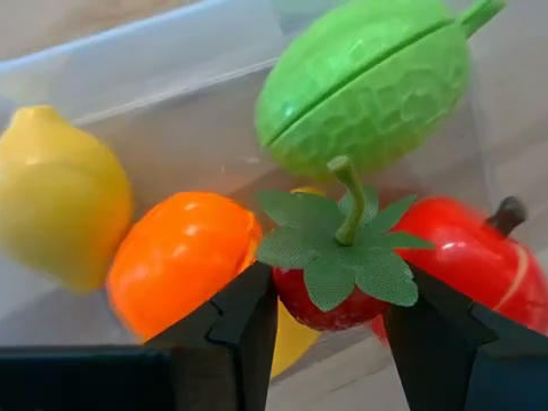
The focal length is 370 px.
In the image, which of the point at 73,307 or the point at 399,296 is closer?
the point at 399,296

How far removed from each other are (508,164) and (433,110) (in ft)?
0.25

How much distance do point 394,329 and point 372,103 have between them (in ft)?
0.19

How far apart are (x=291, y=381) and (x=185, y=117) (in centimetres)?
12.8

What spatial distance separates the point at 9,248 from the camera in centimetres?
11.8

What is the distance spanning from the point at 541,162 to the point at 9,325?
24.1 centimetres

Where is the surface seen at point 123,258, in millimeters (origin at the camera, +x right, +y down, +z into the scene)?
(-47, 17, 120)

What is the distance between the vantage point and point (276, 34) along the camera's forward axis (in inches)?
5.68

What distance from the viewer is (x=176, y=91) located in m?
0.15

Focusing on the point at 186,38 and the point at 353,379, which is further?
the point at 353,379

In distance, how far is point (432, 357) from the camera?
7.1 cm

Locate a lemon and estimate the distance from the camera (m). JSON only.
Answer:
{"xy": [48, 187], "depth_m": 0.114}

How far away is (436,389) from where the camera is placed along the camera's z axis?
0.07m

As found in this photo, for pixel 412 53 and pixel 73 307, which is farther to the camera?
pixel 73 307

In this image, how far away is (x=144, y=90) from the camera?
0.492 feet

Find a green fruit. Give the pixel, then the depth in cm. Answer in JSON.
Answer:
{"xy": [362, 85], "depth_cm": 9.2}

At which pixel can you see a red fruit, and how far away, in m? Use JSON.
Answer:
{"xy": [482, 268], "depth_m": 0.111}

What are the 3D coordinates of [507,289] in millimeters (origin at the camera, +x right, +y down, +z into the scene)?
(75, 27, 112)

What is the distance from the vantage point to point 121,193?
0.12m

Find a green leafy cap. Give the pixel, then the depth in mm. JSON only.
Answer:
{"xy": [327, 303], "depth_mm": 77}

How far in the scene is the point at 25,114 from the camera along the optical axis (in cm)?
11.4
